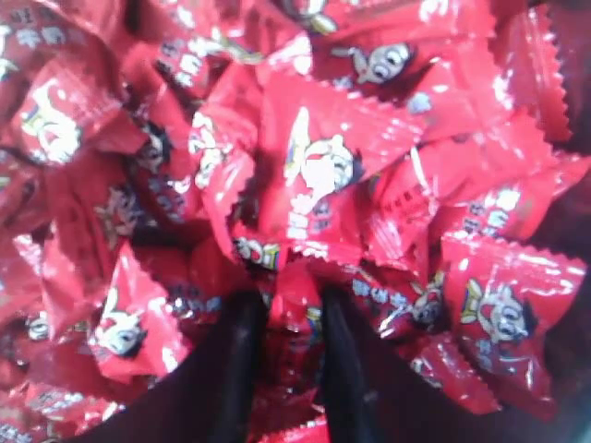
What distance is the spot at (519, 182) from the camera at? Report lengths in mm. 100 mm
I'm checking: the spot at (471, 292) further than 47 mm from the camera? yep
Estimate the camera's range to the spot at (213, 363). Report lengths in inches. 2.9 in
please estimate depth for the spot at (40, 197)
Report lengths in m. 0.096 m
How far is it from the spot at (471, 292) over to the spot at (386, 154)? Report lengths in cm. 4.4 cm
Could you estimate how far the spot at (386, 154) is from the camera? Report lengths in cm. 8.7 cm
